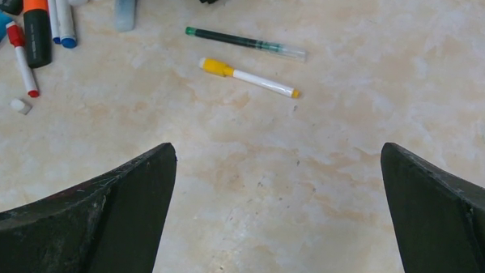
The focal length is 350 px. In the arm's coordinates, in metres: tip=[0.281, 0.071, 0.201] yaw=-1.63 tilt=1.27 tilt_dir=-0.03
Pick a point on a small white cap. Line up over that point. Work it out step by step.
Small white cap: pixel (21, 107)
Spot straight below the gripper: (301, 206)
Gap right in the picture ≈ -0.310 m
Gap up in the picture ≈ 0.108 m
Picture right, in the arm's axes = (cos(yaw), sin(yaw)) = (cos(-1.63), sin(-1.63)) = (-0.059, -0.998)
Picture up, in the arm's axes = (-sin(yaw), cos(yaw)) = (0.998, -0.059)
Move = gap right × picture right + gap up × picture up = -0.310 × (-0.059, -0.998) + 0.108 × (0.998, -0.059) = (0.126, 0.303) m
New position = tip + move = (0.281, 0.071) + (0.126, 0.303) = (0.407, 0.374) m
Length of the move = √(0.126² + 0.303²) = 0.328 m
Lined up before the move (within 0.02 m)? 0.328 ≥ 0.02, so no
